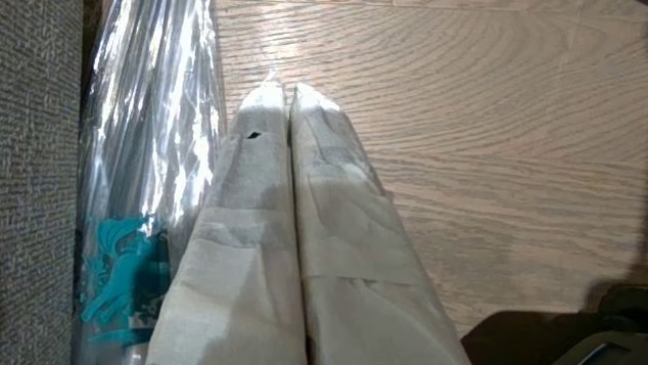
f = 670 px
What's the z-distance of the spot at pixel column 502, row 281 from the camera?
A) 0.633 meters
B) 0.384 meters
A) 0.633 meters
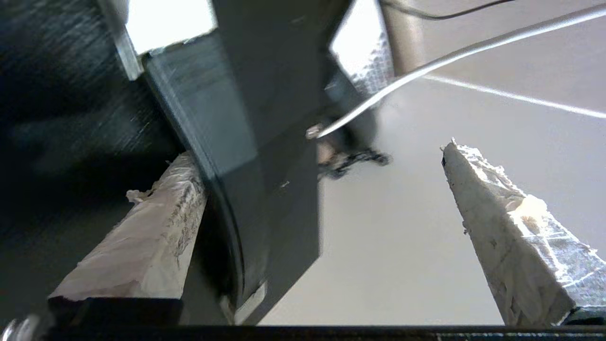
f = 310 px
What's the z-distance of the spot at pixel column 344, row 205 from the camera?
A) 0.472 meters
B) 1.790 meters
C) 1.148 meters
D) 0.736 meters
A) 0.472 meters
